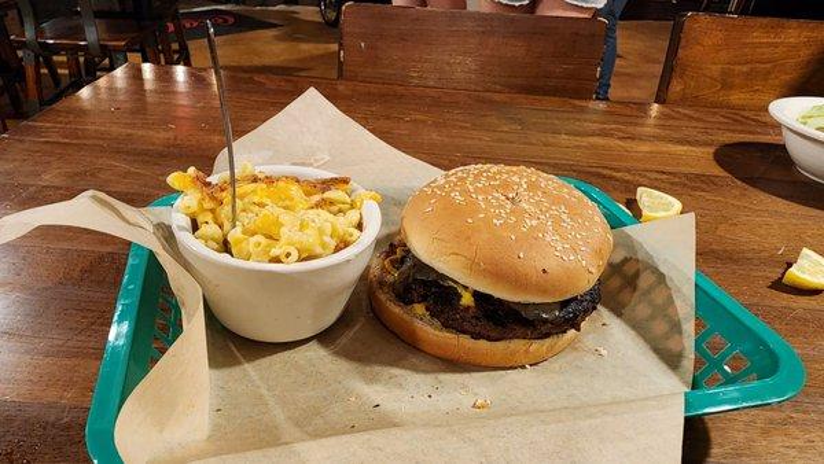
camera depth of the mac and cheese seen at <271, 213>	41.3 centimeters.
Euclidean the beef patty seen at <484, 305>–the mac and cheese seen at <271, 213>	12.8 centimeters.
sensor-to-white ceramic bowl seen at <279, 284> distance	40.8 centimeters.
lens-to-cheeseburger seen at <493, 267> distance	43.9 centimeters.
